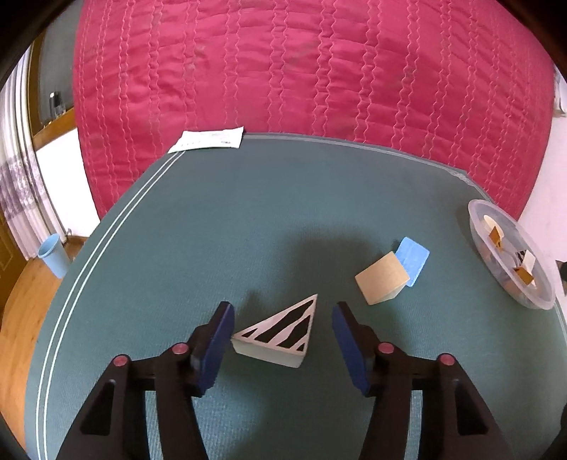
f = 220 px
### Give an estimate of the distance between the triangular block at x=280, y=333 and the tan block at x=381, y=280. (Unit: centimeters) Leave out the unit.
9.3

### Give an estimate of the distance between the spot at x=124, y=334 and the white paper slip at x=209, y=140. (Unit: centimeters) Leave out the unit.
38.7

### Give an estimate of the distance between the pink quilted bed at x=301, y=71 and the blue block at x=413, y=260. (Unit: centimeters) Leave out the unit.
43.3

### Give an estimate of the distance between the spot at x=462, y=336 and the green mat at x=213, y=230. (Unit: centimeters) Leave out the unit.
25.7

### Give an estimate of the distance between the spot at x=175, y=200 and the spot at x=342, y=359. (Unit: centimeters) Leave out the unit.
24.6

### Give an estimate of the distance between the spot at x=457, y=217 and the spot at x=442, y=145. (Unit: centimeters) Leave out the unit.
31.2

